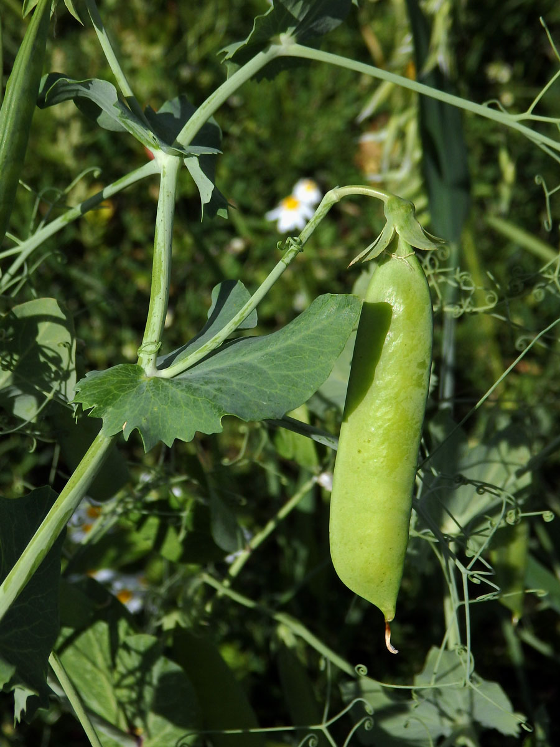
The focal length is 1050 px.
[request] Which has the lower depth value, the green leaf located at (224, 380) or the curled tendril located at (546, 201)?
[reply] the green leaf
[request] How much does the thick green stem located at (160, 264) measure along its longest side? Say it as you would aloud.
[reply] thirty-nine millimetres
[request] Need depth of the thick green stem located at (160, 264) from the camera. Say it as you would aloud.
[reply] one hundred eighty-eight millimetres
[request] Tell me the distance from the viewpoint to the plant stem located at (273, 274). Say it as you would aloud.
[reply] one hundred seventy-eight millimetres
